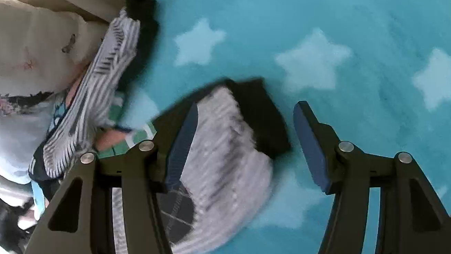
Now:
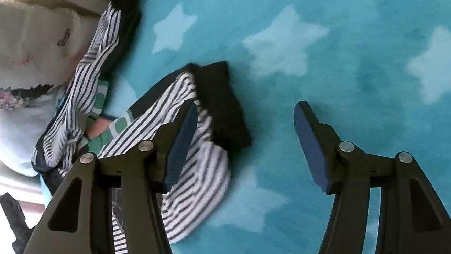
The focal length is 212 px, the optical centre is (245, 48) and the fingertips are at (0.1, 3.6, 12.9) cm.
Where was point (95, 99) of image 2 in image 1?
[109, 111]
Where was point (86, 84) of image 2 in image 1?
[102, 96]
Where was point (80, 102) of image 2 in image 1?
[94, 114]
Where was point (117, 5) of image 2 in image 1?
[134, 15]
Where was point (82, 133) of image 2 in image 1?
[90, 145]
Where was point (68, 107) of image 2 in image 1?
[80, 119]
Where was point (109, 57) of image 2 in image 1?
[127, 69]
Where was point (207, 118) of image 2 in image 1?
[247, 128]
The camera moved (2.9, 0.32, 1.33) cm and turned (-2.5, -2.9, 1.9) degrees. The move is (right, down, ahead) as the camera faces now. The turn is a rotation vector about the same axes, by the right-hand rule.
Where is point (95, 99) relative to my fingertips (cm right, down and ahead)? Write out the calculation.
Match in image 1: (109, 111)
Lens distortion: too large to triangulate
Depth by eye ≈ 19.3 cm
Right of the camera ≈ -17.3 cm
Down from the camera ≈ 5.9 cm
From the fingertips = (right, down, depth) − fingertips = (-17.3, 5.9, 19.3) − (0.1, 3.6, 12.9) = (-17.4, 2.3, 6.4) cm
Between the fingers? no
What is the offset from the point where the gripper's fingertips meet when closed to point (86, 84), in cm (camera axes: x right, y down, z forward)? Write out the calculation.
Match in image 1: (102, 96)
Lens distortion: too large to triangulate
Depth by eye ≈ 18.7 cm
Right of the camera ≈ -17.9 cm
Down from the camera ≈ 4.1 cm
From the fingertips = (right, down, depth) − fingertips = (-17.9, 4.1, 18.7) − (0.1, 3.6, 12.9) = (-18.0, 0.5, 5.8) cm
Between the fingers? no
